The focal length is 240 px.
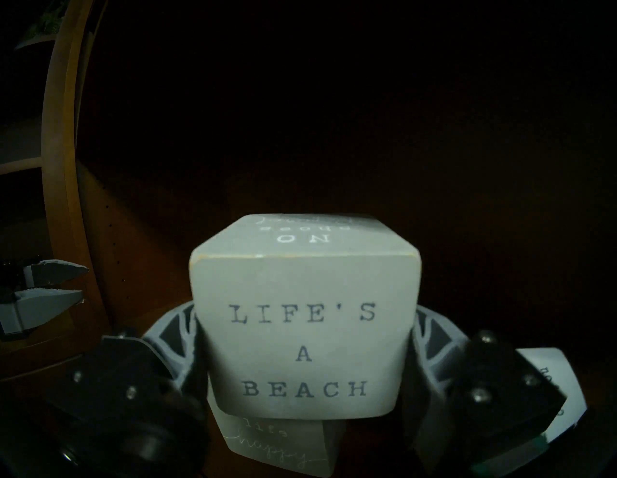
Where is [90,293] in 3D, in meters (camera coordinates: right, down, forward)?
(-0.345, 0.094, 0.321)

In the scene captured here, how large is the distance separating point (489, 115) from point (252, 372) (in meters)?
0.293

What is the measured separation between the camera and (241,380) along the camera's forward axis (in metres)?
0.088

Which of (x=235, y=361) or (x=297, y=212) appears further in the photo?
(x=297, y=212)

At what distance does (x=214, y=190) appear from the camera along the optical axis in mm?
503

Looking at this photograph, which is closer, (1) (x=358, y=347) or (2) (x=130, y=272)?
(1) (x=358, y=347)

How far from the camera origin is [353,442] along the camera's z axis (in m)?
0.144

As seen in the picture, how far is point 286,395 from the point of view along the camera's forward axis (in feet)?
0.291

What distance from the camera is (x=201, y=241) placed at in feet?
1.593

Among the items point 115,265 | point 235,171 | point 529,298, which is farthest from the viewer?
point 235,171

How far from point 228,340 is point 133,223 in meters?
0.411

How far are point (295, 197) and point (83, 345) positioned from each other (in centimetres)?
43.2

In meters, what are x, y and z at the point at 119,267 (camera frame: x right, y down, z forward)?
(-0.320, 0.057, 0.368)

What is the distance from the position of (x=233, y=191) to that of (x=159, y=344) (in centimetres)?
46.7

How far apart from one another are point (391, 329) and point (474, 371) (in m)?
0.032

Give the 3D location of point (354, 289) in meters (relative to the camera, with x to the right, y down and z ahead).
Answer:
(0.017, 0.019, 0.079)

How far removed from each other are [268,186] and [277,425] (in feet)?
1.214

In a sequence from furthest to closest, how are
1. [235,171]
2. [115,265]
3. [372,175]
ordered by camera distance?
[235,171] → [115,265] → [372,175]

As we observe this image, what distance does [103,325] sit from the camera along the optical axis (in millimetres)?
332

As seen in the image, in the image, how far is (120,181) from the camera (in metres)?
0.364

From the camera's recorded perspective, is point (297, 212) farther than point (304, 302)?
Yes

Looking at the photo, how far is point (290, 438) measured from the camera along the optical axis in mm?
119

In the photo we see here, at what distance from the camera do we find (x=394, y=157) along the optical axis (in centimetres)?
27.5
